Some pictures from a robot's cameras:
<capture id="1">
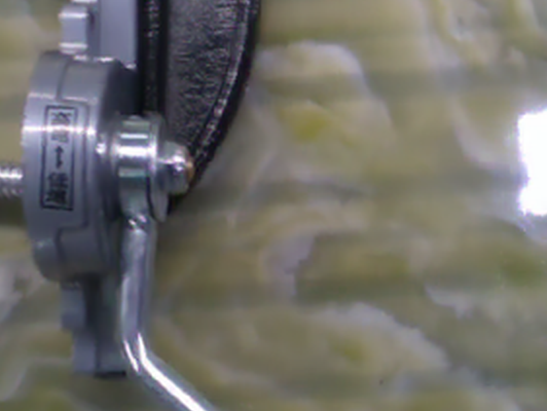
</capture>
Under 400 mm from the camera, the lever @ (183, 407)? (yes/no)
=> Yes
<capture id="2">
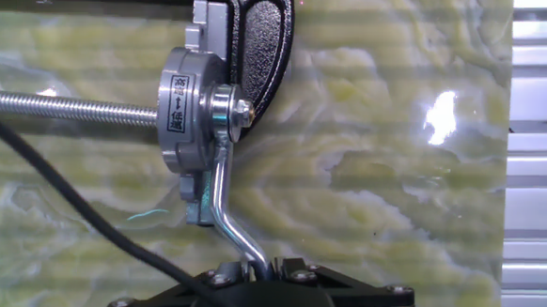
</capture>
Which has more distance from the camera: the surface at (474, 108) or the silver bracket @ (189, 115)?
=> The surface at (474, 108) is deeper.
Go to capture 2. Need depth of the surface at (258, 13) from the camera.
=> It's about 292 mm away.
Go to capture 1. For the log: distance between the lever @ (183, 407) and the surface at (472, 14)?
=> Looks like 187 mm.
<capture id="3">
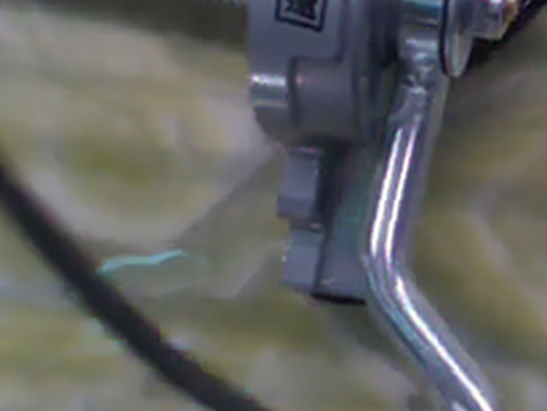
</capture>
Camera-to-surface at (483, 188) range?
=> It's 312 mm away.
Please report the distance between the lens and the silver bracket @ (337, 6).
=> The camera is 233 mm from the silver bracket @ (337, 6).
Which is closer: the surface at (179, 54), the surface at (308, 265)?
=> The surface at (308, 265) is the nearer one.
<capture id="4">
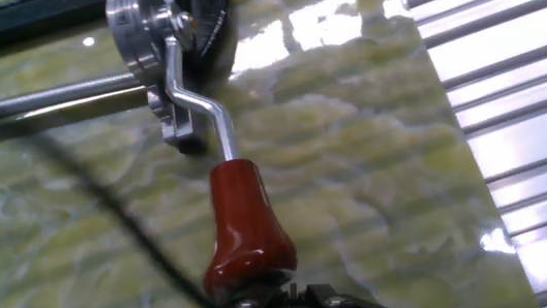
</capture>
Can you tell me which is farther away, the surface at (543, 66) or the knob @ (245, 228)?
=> I think the surface at (543, 66).
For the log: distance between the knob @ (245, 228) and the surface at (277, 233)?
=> Close to 17 mm.
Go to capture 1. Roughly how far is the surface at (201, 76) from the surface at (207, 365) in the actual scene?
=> It's about 113 mm.
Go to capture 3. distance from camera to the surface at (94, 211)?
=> Close to 338 mm.
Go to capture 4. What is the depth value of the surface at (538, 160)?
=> It's about 314 mm away.
